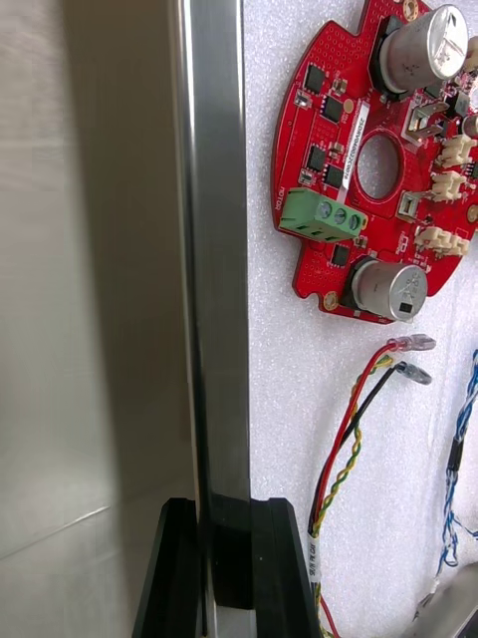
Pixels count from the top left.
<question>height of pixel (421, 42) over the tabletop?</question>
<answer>Around 17 millimeters.</answer>
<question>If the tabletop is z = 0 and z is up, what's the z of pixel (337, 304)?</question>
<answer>Around 0 millimeters.</answer>
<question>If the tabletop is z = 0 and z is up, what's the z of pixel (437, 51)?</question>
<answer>Around 20 millimeters.</answer>
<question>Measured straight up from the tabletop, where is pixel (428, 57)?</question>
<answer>Around 19 millimeters.</answer>
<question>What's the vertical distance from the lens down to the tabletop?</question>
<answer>Around 95 millimeters.</answer>
